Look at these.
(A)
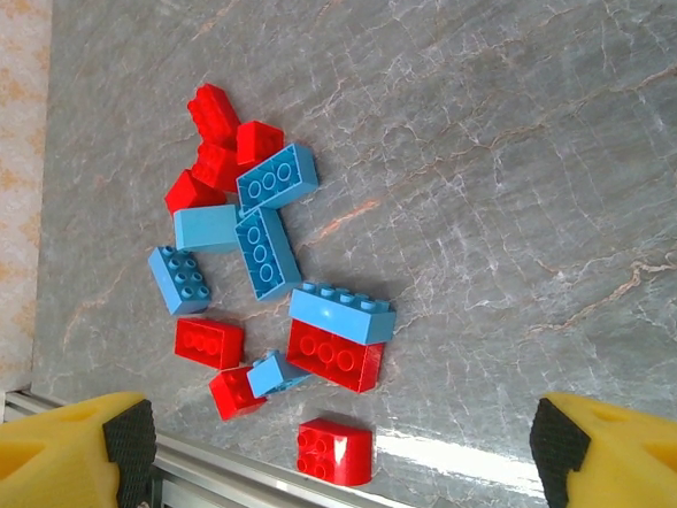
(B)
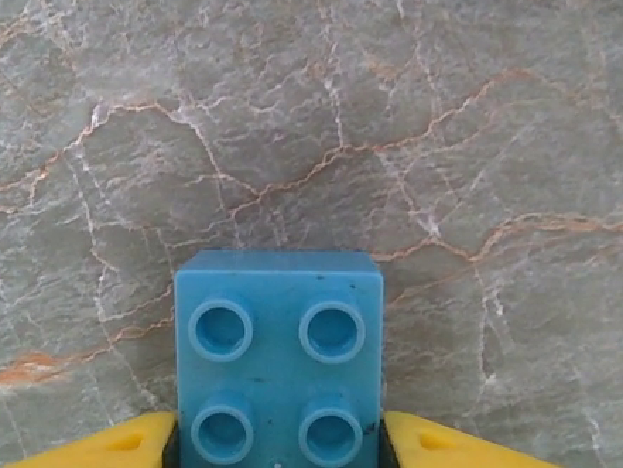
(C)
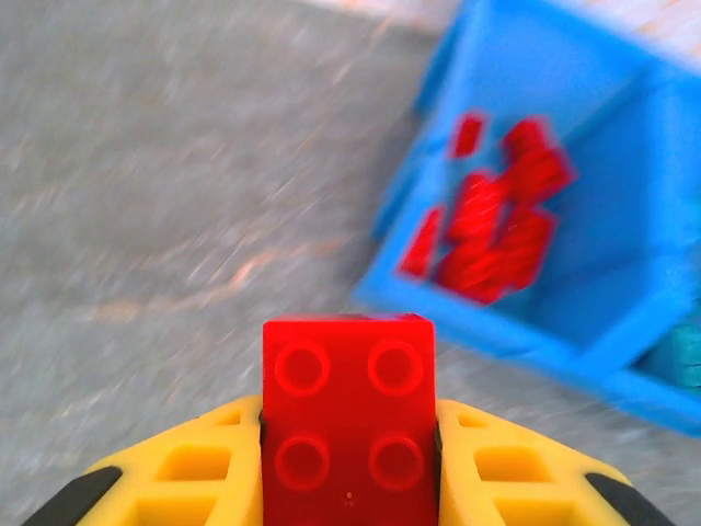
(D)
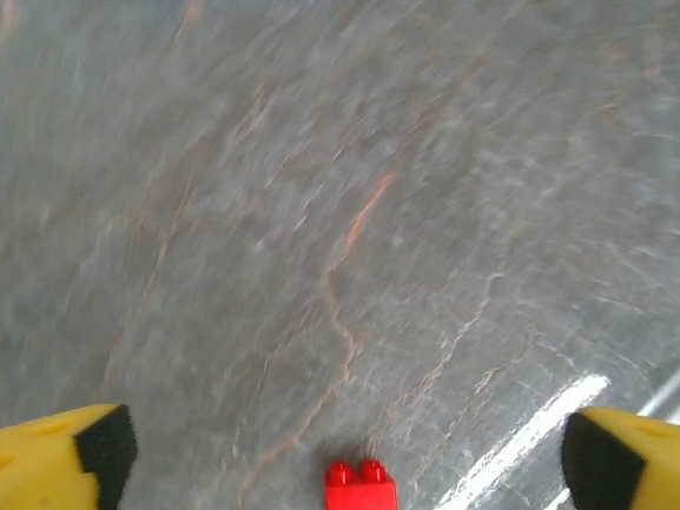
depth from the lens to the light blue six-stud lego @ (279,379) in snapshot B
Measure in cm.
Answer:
8.5
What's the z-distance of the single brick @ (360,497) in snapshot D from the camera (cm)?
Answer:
20.4
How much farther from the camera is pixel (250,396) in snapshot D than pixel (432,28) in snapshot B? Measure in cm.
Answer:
14.4
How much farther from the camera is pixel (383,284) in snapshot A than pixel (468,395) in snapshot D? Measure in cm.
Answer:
4.9
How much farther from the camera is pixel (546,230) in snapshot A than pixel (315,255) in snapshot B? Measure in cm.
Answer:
14.2
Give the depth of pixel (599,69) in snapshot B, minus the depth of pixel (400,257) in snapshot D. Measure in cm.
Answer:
-16.7
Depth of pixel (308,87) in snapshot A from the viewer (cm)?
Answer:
34.6
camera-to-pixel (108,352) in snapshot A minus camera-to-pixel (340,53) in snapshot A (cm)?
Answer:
17.7
